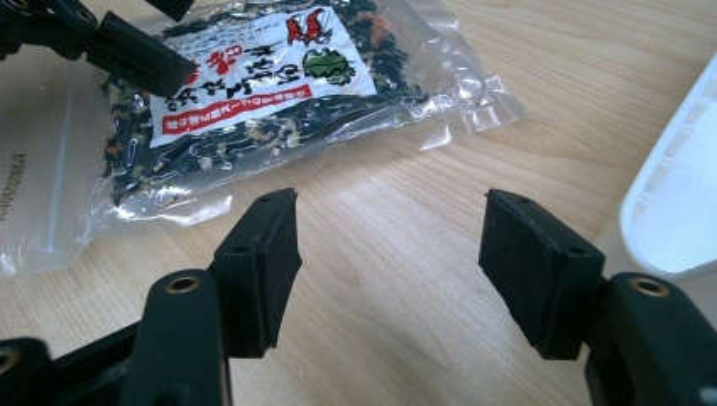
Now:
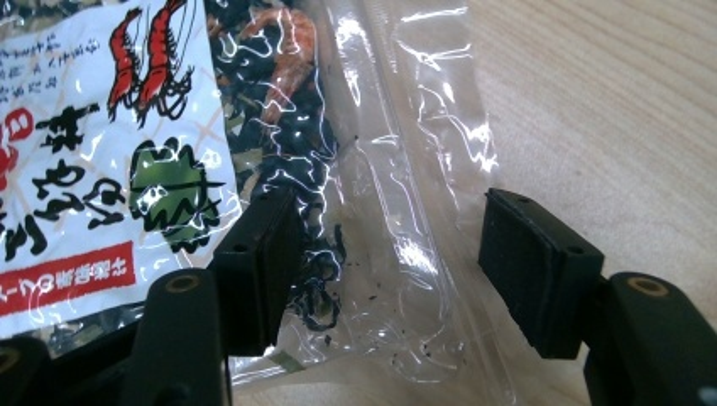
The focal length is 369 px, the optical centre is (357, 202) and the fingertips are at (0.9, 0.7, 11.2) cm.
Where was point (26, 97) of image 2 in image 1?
[237, 42]
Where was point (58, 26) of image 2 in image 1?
[254, 21]
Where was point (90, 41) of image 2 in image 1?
[275, 22]
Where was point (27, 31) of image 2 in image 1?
[235, 24]
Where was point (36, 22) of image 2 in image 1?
[240, 21]
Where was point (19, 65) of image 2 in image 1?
[232, 33]
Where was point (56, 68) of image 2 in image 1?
[254, 33]
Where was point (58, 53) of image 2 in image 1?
[254, 28]
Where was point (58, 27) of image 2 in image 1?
[254, 21]
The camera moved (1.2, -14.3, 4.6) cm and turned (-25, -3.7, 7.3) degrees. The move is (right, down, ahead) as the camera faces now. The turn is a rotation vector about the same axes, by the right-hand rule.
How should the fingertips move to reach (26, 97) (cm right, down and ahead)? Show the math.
In image 1: (237, 42)
Lens distortion: small
Without the rotation = (237, 42) rotated by (25, 3.7, -7.3) degrees = (187, -180)
Shift in y = -180 - 97 = -277 px
Pixels from centre = -180 - 202 = -382 px
Depth = (focal length * move down - pixels from centre * move ahead) / shift = (369 * (-14.3) - (-382) * 4.6) / (-277) = (-5276.7 - (-1757.2)) / (-277) = -3519.5 / (-277) = 12.7 cm
Right of the camera = (x - centre x) * depth / focal length = (26 - 357) * 12.7 / 369 = -11.4 cm
Down from the camera = (y - centre y) * depth / focal length = (97 - 202) * 12.7 / 369 = -3.6 cm
From the fingertips = (right, down, depth) - fingertips = (-11.4, -3.6, 12.7) - (0.9, 0.7, 11.2) = (-12.3, -4.3, 1.5) cm
Between the fingers? no
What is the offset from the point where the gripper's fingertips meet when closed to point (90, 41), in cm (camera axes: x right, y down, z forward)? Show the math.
In image 1: (275, 22)
Lens distortion: small
Without the rotation = (275, 22) rotated by (25, 3.7, -7.3) degrees = (228, -228)
Shift in y = -228 - 41 = -269 px
Pixels from centre = -228 - 202 = -430 px
Depth = (focal length * move down - pixels from centre * move ahead) / shift = (369 * (-14.3) - (-430) * 4.6) / (-269) = (-5276.7 - (-1978)) / (-269) = -3298.7 / (-269) = 12.3 cm
Right of the camera = (x - centre x) * depth / focal length = (90 - 357) * 12.3 / 369 = -8.9 cm
Down from the camera = (y - centre y) * depth / focal length = (41 - 202) * 12.3 / 369 = -5.4 cm
From the fingertips = (right, down, depth) - fingertips = (-8.9, -5.4, 12.3) - (0.9, 0.7, 11.2) = (-9.8, -6.1, 1.1) cm
Between the fingers? no
